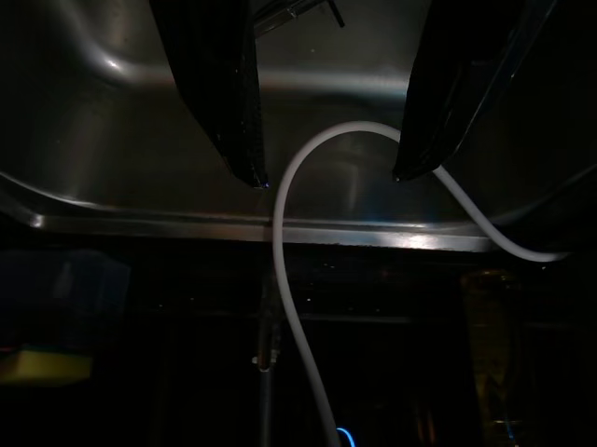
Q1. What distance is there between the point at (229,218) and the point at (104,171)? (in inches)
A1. Estimated: 5.7 in.

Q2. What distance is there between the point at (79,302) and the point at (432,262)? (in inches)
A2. Estimated: 15.8 in.

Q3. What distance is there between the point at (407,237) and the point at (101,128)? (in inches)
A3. Estimated: 14.3 in.

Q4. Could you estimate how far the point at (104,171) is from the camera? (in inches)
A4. 15.7 in.

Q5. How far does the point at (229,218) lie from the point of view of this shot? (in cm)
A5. That's 40.5 cm.

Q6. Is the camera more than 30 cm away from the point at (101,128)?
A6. Yes.

